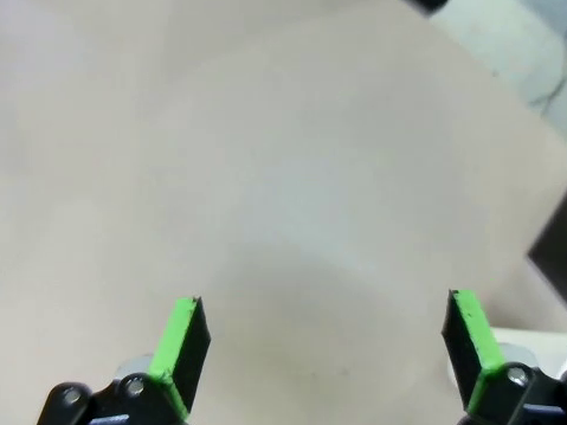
Using depth, how far is pixel <98, 88> from pixel <496, 186> (centimetres)? Answer in a sentence.
Answer: It comes to 36.4 cm.
How far is pixel <199, 205> from where the picture was taken (centimetres)? Tell me briefly.
Answer: 33.8 cm from the camera.
Please compute the straight-line distance between pixel <313, 301> and pixel <26, 140>. Report lengths in centimetres. Tell me briefly.
Answer: approx 28.3 cm
Report the depth value at pixel <98, 88>. Report lengths in centimetres. Tell me briefly.
Answer: 33.8 cm or so.
Could you estimate how far pixel <496, 186> is from the camera (centimetres)? Tell me briefly.
Answer: Looks like 36.0 cm.
